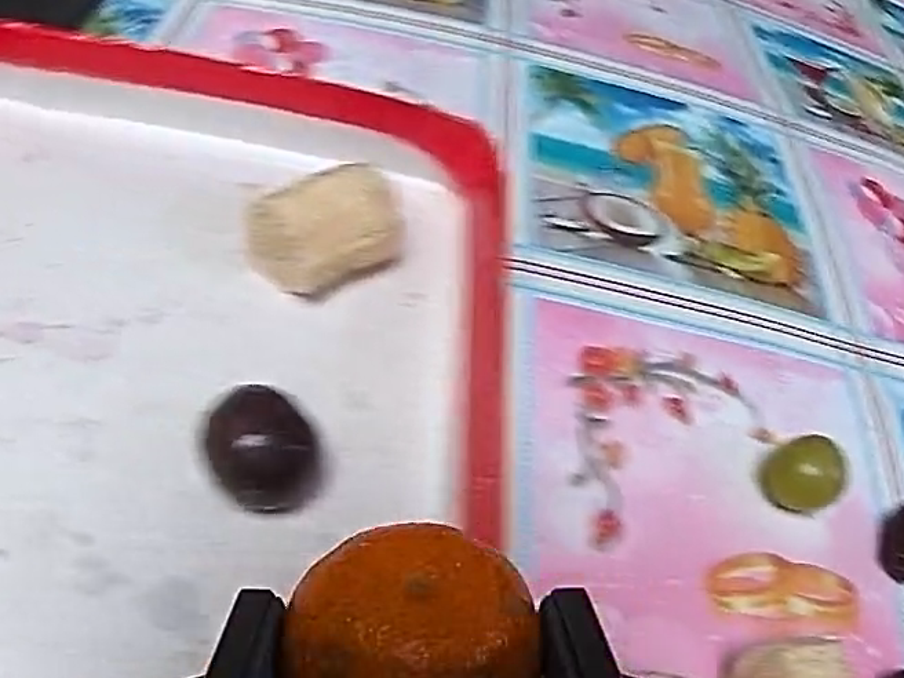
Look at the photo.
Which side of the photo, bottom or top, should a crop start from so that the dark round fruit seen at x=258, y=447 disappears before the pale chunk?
bottom
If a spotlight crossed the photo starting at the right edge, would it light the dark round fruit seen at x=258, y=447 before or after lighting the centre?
after
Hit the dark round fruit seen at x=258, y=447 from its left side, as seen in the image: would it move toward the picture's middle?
yes
